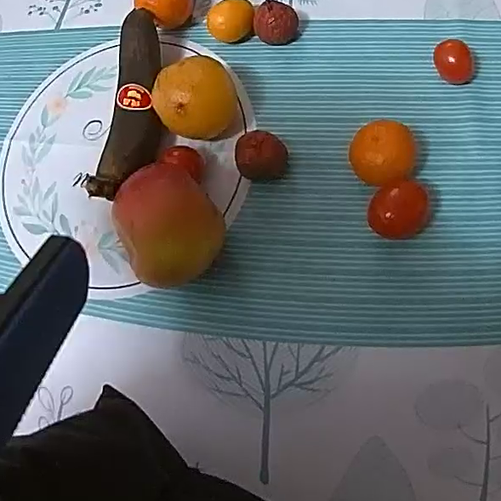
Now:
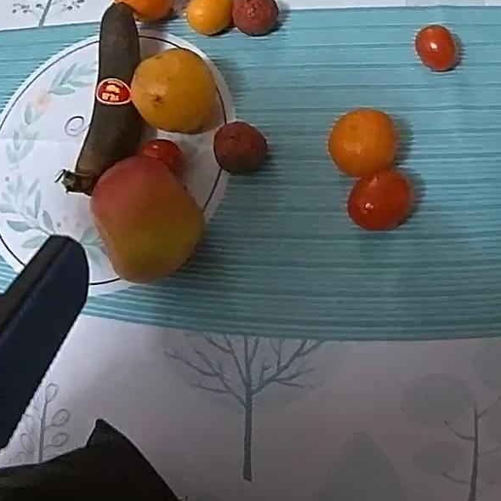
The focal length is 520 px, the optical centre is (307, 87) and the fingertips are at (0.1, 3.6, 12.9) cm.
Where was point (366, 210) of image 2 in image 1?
[386, 220]
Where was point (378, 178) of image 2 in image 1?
[398, 188]
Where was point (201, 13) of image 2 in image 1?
[222, 20]
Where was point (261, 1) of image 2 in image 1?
[282, 10]
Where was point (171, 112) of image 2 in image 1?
[193, 119]
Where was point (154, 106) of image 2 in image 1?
[176, 113]
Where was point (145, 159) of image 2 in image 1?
[166, 165]
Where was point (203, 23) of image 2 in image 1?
[224, 31]
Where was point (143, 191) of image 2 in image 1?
[165, 198]
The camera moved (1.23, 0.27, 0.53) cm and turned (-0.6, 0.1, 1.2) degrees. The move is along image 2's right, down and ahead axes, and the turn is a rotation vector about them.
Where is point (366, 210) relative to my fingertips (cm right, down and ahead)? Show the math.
In image 1: (386, 220)
Lens distortion: small
Corrected for the turn = (386, 220) rotated by (0.6, -0.1, -1.2) degrees = (388, 213)
Disparity in x = 388 - 366 = 22 px
Pixels from centre = 388 - 307 = 81 px
Depth = (focal length * move right - pixels from centre * move ahead) / disparity = (520 * 1.23 - 81 * 0.53) / 22 = (639.6 - 42.93) / 22 = 596.67 / 22 = 27.1 cm
Right of the camera: about 3.2 cm
Down from the camera: about 6.6 cm
From the fingertips = (right, down, depth) - fingertips = (3.2, 6.6, 27.1) - (0.1, 3.6, 12.9) = (3.1, 3.0, 14.2) cm
Between the fingers? no
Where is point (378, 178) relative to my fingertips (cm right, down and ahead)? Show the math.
In image 1: (398, 188)
Lens distortion: small
Corrected for the turn = (398, 188) rotated by (0.6, -0.1, -1.2) degrees = (399, 180)
Disparity in x = 399 - 378 = 21 px
Pixels from centre = 399 - 307 = 92 px
Depth = (focal length * move right - pixels from centre * move ahead) / disparity = (520 * 1.23 - 92 * 0.53) / 21 = (639.6 - 48.76) / 21 = 590.84 / 21 = 28.1 cm
Right of the camera = (x - centre x) * depth / focal length = (378 - 307) * 28.1 / 520 = 3.8 cm
Down from the camera = (y - centre y) * depth / focal length = (178 - 87) * 28.1 / 520 = 4.9 cm
From the fingertips = (right, down, depth) - fingertips = (3.8, 4.9, 28.1) - (0.1, 3.6, 12.9) = (3.7, 1.3, 15.2) cm
Between the fingers? no
